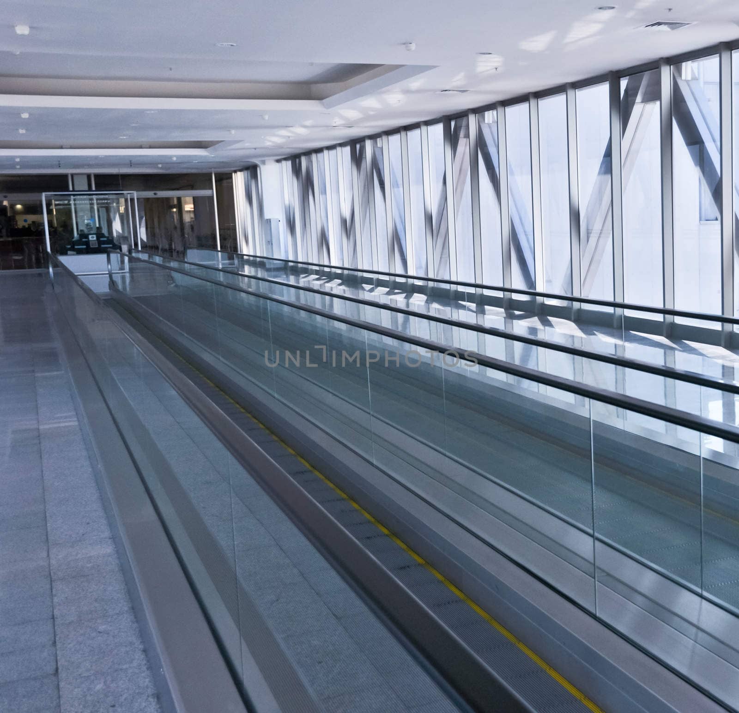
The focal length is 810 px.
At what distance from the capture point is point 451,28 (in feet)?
29.6

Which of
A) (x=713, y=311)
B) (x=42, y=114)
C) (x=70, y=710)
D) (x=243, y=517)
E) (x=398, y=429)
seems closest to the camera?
(x=243, y=517)

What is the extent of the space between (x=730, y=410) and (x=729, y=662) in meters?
2.19

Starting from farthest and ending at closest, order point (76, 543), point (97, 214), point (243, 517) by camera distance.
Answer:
point (97, 214)
point (76, 543)
point (243, 517)

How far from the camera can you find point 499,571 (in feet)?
14.6

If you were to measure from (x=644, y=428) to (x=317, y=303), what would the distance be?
7.23 metres

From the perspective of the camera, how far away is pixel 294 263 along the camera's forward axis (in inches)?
665

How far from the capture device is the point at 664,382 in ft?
20.5

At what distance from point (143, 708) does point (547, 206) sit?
13.0 m

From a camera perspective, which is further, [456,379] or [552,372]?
[552,372]

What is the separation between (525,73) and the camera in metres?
12.3

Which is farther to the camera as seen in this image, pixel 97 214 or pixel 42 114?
pixel 97 214

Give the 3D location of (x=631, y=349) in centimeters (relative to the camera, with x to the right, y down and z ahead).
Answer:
(271, -8, 839)

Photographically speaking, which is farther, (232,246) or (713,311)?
(232,246)

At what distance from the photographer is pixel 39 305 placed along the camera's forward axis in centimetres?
1784

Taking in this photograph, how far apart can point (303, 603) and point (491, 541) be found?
10.3 feet

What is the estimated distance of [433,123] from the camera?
1819cm

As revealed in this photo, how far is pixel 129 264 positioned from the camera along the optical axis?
16.3 meters

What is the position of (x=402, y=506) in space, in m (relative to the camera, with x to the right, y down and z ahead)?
(0.22, 1.01, 5.46)

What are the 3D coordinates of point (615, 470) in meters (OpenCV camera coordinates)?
(1.15, 0.53, 3.78)

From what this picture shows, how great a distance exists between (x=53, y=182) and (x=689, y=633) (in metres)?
30.5

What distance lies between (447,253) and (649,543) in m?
14.8

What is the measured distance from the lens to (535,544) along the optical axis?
449 centimetres
